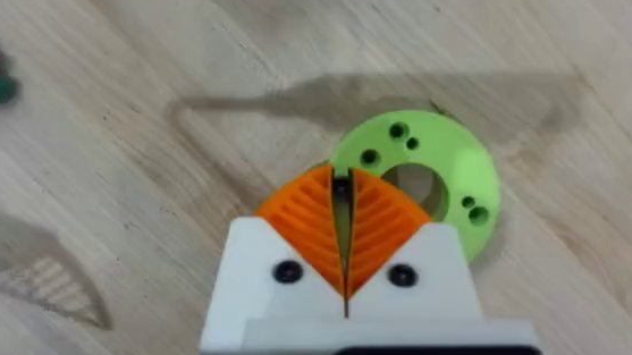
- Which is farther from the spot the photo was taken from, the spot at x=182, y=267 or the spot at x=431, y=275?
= spot at x=182, y=267
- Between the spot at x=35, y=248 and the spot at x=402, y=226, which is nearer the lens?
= spot at x=402, y=226
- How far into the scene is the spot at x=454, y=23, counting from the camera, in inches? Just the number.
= 8.3
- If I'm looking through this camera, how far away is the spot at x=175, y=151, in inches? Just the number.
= 8.9
